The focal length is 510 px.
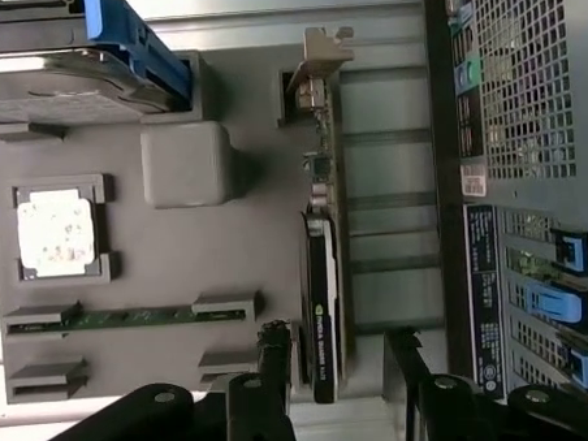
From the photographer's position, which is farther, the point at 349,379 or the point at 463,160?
the point at 349,379

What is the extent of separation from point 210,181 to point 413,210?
0.582ft

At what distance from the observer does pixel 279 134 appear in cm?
31.3

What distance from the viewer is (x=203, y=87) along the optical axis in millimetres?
278

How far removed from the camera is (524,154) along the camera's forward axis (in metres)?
0.215

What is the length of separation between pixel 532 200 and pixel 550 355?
86 mm

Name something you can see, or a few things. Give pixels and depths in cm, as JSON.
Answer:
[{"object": "memory stick", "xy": [129, 318], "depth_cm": 30.4}, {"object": "gpu", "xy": [321, 264], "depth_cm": 24.1}, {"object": "open computer case", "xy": [545, 69], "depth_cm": 18.9}, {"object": "grey tray", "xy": [155, 251], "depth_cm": 31.8}, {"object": "square chip", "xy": [56, 232], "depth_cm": 30.2}, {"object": "hard drive", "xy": [25, 89], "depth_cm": 19.4}]

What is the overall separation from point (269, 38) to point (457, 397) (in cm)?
26.2

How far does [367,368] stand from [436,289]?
0.066 m

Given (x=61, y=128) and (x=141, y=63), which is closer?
(x=141, y=63)

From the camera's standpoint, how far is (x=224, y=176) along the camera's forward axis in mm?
176

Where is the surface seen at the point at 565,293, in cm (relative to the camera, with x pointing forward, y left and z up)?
(18.3, -9.8, -2.6)

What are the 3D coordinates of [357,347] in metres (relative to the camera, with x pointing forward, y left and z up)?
(0.328, -0.040, -0.080)

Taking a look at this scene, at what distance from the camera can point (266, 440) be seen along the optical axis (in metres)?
0.086

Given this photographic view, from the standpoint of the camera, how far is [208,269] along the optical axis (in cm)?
31.9

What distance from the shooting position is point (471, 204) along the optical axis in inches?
11.84

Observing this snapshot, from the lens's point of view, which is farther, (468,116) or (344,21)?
(344,21)

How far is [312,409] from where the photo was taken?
1.087 feet
